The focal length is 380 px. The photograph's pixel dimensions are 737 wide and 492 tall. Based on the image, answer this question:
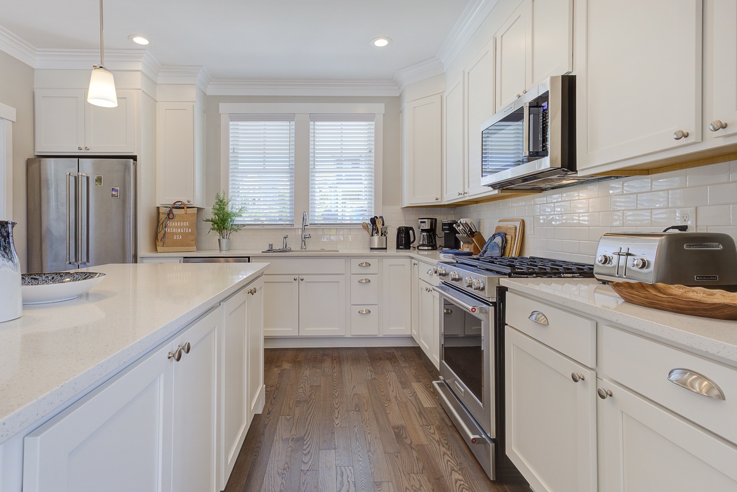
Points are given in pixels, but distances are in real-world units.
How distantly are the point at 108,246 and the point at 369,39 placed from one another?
9.29 ft

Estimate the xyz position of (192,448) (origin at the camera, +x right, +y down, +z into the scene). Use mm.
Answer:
(-505, 580, 1097)

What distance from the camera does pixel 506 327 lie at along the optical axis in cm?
164

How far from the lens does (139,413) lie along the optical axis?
2.56 feet

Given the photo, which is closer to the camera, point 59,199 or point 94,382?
point 94,382

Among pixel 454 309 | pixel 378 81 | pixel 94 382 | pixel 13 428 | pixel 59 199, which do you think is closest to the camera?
pixel 13 428

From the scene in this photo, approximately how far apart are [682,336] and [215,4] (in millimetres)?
3140

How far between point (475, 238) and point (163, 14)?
290 cm

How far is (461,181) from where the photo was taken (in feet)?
9.90

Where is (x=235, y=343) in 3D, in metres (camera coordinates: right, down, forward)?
(-0.57, 0.42, 1.64)

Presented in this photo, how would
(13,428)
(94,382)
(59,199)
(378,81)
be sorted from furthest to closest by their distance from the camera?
1. (378,81)
2. (59,199)
3. (94,382)
4. (13,428)

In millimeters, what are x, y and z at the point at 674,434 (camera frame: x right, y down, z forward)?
(659, 407, 825)

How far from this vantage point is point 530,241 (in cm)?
249

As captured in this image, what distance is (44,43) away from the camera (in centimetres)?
321

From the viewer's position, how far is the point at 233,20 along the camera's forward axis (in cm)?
286

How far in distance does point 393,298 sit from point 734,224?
257 centimetres

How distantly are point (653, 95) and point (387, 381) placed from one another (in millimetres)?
2281

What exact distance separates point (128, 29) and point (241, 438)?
10.2 ft

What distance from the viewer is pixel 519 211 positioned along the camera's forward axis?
266 cm

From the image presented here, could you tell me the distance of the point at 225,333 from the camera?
1.47m

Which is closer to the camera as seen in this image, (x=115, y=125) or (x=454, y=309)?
(x=454, y=309)

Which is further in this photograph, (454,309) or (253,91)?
(253,91)

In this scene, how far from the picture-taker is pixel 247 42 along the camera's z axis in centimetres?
319
